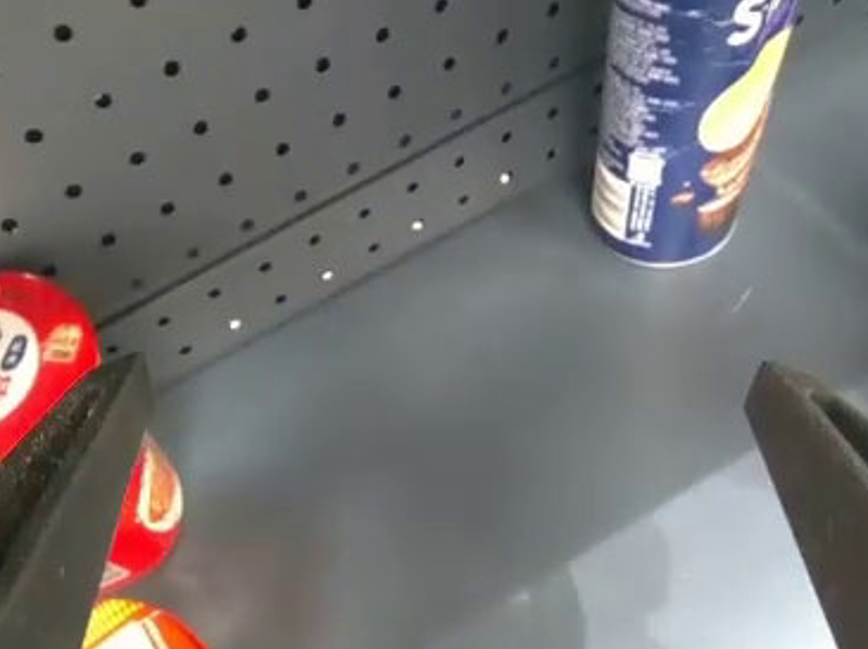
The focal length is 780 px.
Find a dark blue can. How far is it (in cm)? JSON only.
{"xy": [697, 39], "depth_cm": 25.2}
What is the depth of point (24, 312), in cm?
25.8
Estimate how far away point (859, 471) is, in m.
0.093
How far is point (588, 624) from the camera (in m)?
0.286
